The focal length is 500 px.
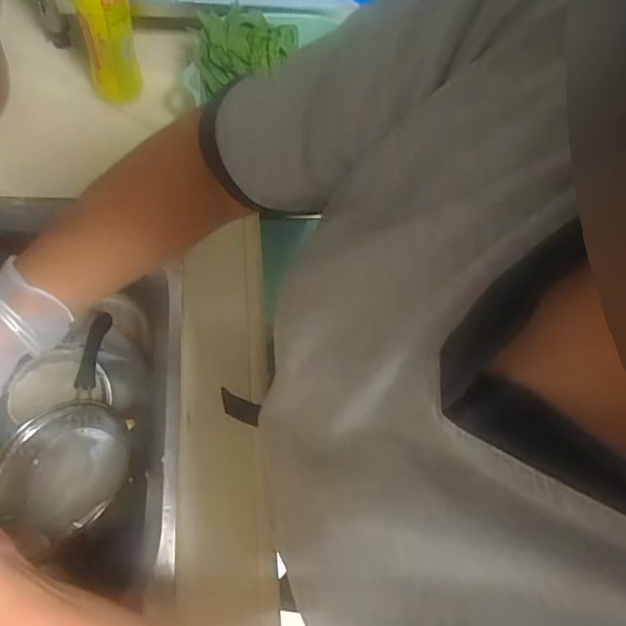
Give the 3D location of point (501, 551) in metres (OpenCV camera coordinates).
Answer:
(0.057, 0.075, 0.182)

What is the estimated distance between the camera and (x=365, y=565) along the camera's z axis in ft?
0.743

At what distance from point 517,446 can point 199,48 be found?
0.591 metres

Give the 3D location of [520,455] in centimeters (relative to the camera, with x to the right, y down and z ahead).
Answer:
(6.4, 4.4, 18.0)

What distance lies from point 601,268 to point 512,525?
87 millimetres

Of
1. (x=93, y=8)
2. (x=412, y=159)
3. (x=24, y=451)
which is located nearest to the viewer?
(x=412, y=159)

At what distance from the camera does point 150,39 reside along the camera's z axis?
2.294 ft

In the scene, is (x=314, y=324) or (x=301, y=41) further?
(x=301, y=41)

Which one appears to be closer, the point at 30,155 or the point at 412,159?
the point at 412,159

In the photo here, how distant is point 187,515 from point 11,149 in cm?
51.0

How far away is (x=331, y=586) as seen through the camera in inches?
9.49

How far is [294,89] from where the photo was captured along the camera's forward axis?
0.249 metres

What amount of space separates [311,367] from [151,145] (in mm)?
188

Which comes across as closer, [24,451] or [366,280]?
[366,280]

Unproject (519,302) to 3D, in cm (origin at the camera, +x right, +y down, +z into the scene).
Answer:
(6.6, -0.5, 18.0)

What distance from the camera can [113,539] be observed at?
497mm

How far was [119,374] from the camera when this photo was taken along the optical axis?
686mm

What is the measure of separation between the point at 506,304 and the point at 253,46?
1.810 ft

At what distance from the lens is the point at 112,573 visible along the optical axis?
480mm

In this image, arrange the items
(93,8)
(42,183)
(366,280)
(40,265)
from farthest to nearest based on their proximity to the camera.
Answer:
(42,183) → (93,8) → (40,265) → (366,280)

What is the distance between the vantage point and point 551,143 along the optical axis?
17.0cm

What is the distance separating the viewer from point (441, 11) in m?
0.192

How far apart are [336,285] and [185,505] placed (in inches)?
14.36
